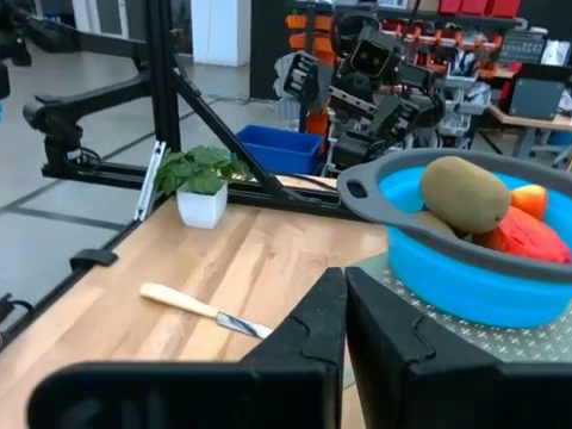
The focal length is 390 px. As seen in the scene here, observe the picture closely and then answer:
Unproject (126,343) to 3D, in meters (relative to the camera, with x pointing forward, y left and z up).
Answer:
(0.439, 0.177, -0.145)

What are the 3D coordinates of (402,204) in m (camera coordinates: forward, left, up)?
(0.348, -0.106, 0.009)

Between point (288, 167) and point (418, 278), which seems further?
point (288, 167)

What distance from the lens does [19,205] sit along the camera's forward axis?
236.3 centimetres

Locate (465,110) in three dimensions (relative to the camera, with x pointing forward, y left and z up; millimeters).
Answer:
(1993, -948, 550)

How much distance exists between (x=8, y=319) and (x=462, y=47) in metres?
2.136

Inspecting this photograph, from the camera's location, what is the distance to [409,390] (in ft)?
0.186

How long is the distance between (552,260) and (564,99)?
7.821 ft

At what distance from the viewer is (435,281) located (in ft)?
0.845

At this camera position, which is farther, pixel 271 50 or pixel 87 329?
pixel 271 50

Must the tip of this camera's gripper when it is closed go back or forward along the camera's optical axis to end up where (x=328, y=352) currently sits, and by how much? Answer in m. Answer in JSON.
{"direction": "back", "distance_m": 0.048}

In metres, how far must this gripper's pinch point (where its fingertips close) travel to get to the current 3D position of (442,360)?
0.052

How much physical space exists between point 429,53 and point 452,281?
2089 mm

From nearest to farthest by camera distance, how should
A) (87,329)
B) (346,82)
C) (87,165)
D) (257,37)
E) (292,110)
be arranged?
(87,329) → (346,82) → (87,165) → (292,110) → (257,37)

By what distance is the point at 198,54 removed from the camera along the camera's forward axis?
17.614ft

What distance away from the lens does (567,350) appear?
25.0cm

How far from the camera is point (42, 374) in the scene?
39.9cm

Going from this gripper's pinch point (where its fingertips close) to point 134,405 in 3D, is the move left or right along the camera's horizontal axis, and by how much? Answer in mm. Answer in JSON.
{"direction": "left", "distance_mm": 30}

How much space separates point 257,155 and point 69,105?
153.7 cm

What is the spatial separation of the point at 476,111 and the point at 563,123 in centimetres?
42.1

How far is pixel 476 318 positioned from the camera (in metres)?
0.260

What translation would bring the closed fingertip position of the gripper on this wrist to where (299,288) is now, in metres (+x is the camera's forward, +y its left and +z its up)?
(0.430, -0.004, -0.084)

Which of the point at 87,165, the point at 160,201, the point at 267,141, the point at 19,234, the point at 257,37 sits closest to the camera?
the point at 160,201

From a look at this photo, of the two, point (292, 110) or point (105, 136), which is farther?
point (105, 136)

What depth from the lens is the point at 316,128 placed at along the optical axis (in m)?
2.697

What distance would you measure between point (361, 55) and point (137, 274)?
16.66 inches

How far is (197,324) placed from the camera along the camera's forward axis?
47.0cm
